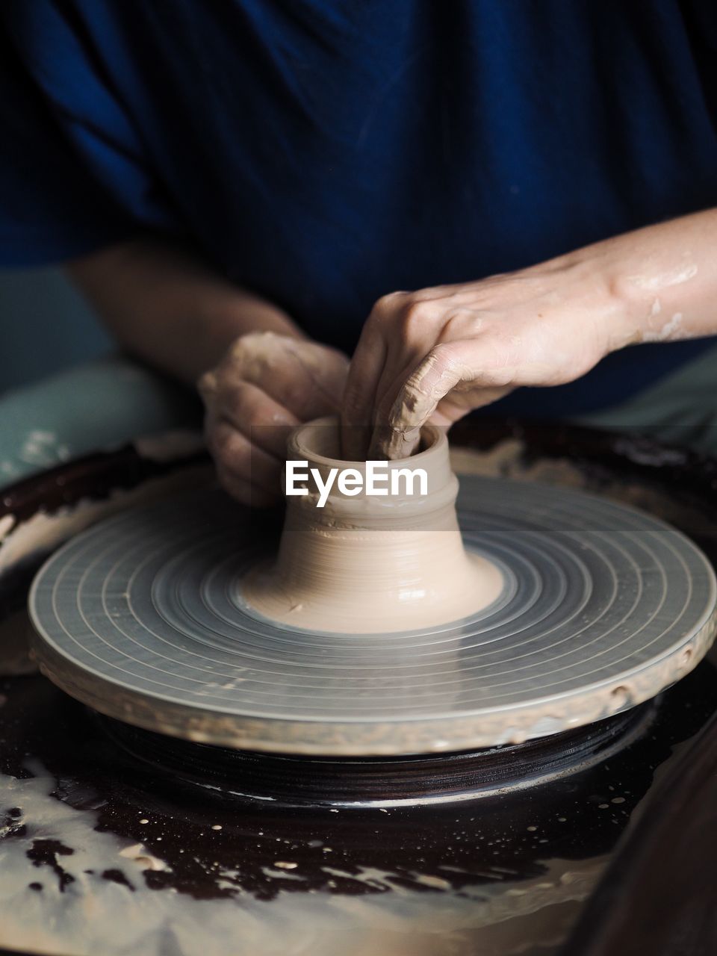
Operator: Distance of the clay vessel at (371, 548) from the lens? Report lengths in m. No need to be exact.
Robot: around 0.66 m
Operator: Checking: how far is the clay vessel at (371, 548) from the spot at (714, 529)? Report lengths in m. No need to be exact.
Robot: around 0.22 m
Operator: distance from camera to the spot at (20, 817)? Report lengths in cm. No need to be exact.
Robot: around 60 cm
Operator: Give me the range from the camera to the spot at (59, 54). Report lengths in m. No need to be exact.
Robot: around 0.88 m
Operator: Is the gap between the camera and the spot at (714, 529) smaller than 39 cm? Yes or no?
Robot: no
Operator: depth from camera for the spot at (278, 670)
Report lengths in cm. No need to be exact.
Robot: around 62 cm
